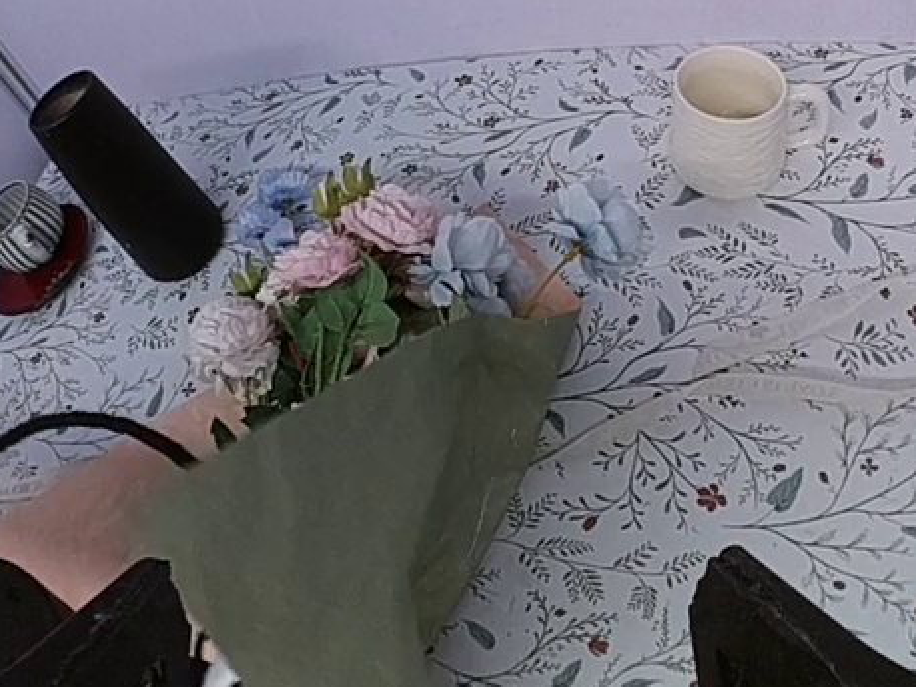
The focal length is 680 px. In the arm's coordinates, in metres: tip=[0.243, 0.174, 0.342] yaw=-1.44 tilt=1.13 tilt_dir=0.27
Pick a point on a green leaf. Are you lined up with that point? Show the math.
Green leaf: pixel (783, 494)
Going straight down, the gripper lands at: (596, 668)
Gap right in the picture ≈ 0.131 m
Gap up in the picture ≈ 0.090 m
Picture right, in the arm's axes = (cos(yaw), sin(yaw)) = (cos(-1.44), sin(-1.44)) = (0.130, -0.991)
Picture up, in the arm's axes = (-sin(yaw), cos(yaw)) = (0.991, 0.130)
Move = gap right × picture right + gap up × picture up = 0.131 × (0.130, -0.991) + 0.090 × (0.991, 0.130) = (0.106, -0.118) m
Goal = tip + move = (0.243, 0.174) + (0.106, -0.118) = (0.349, 0.056) m
Distance to move = √(0.106² + (-0.118)²) = 0.159 m
Lined up (within 0.02 m)? 0.159 ≥ 0.02, so no
